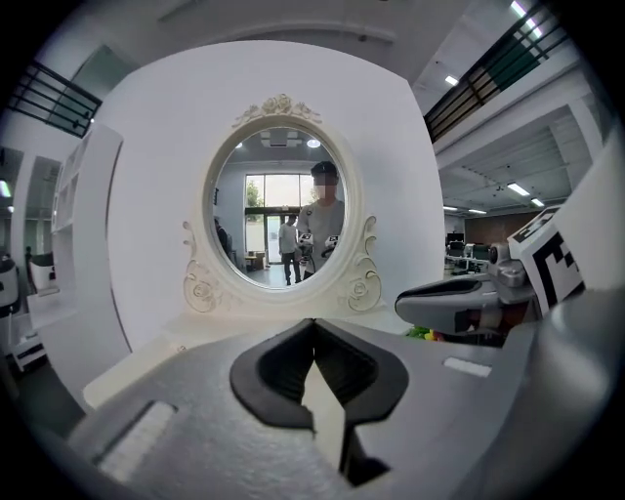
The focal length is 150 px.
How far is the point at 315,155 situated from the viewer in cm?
43.6

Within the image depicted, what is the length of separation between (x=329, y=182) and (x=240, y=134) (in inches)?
13.67

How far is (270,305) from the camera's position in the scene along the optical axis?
417mm

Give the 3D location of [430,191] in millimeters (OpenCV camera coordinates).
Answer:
(481, -231, 482)

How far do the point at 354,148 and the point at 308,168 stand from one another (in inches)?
6.89

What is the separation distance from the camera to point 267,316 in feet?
1.416

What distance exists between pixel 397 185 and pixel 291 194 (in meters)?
0.379

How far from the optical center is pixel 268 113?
0.375m

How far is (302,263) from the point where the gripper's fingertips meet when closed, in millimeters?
351

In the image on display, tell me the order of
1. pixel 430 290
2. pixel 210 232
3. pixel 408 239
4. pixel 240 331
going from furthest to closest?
pixel 408 239 → pixel 210 232 → pixel 240 331 → pixel 430 290

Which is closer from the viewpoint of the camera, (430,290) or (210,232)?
(430,290)

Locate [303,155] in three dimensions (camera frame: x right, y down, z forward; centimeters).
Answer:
(-2.7, -30.7, 43.9)

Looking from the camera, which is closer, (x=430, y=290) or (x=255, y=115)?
(x=430, y=290)

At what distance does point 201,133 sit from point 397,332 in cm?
89.7

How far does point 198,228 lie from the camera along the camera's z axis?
38.4 centimetres

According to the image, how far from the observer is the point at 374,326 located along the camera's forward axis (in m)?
0.371

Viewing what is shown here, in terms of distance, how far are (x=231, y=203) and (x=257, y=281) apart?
0.270 m

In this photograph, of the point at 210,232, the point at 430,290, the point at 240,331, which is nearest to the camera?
the point at 430,290

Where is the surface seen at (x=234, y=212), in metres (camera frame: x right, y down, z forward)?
(-0.250, -0.119, 0.443)

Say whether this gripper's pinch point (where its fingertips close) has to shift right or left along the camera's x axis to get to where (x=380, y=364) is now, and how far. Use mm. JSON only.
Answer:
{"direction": "right", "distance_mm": 19}

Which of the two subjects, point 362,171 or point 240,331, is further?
point 362,171

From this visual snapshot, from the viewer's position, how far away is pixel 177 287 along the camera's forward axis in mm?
399

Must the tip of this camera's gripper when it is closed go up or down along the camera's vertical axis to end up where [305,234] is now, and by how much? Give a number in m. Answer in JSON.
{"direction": "up", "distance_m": 0.097}

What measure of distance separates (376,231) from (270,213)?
1.151ft

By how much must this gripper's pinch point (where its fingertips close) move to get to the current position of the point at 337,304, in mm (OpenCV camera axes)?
(72, 120, 329)

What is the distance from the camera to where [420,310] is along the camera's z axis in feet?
0.384

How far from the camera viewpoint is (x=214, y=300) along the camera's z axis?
16.22 inches
